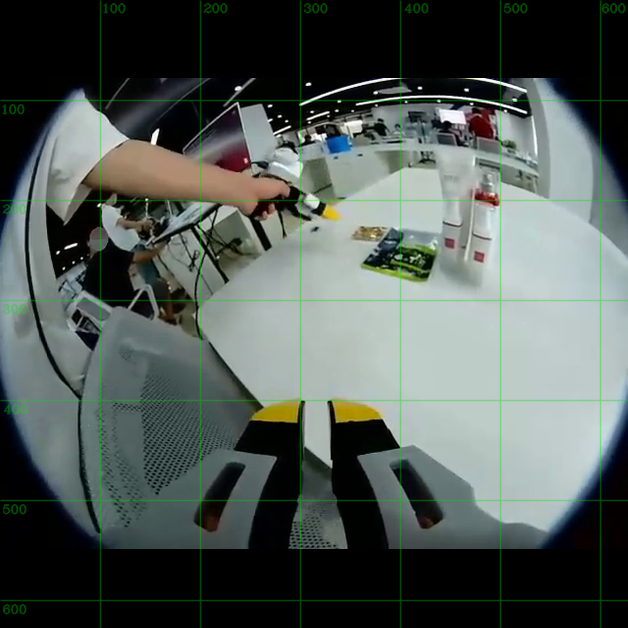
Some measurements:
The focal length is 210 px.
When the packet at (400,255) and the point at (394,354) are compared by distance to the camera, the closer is the point at (394,354).
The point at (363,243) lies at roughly 39.9 cm from the camera.
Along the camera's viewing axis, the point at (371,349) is 23.4 cm out.
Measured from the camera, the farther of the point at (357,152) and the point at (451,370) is the point at (357,152).
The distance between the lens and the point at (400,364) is 21.0 cm.
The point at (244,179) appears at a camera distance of 27.6 cm.
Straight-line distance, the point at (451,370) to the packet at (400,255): 22.1 cm.
